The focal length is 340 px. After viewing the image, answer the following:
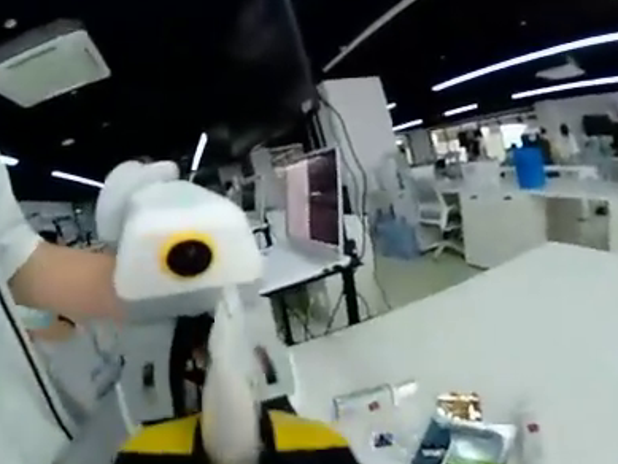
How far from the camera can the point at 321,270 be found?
688 mm

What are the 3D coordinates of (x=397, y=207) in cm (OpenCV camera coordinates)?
(109.7, -31.3, 398.6)

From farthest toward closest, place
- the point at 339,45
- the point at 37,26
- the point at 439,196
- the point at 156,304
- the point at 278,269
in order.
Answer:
the point at 339,45 > the point at 439,196 > the point at 37,26 > the point at 278,269 > the point at 156,304

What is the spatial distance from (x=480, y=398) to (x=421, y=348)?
0.566ft

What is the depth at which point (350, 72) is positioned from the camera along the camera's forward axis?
482.6 centimetres

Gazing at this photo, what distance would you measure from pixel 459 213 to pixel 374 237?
116.8cm

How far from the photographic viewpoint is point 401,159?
4011 mm

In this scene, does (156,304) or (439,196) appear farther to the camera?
(439,196)

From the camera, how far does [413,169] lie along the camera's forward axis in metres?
3.74

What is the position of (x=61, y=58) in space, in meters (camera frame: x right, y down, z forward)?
(-1.799, -1.463, 1.800)

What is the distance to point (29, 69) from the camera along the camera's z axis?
1.71 meters

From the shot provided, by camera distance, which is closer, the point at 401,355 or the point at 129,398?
the point at 129,398

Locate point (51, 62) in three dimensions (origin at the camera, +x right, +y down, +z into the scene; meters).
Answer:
(-1.897, -1.448, 1.792)

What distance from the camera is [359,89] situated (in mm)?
4835

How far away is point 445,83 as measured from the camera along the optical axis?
489.2cm

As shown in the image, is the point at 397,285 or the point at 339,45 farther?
the point at 339,45

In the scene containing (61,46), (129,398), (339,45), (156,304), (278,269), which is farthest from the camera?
(339,45)

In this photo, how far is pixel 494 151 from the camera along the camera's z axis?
454.6cm

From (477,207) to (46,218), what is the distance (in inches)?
232.64

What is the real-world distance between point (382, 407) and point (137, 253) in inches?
15.78

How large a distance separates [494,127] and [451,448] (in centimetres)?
537.7

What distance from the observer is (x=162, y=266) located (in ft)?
0.46

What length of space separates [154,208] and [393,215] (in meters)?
4.11
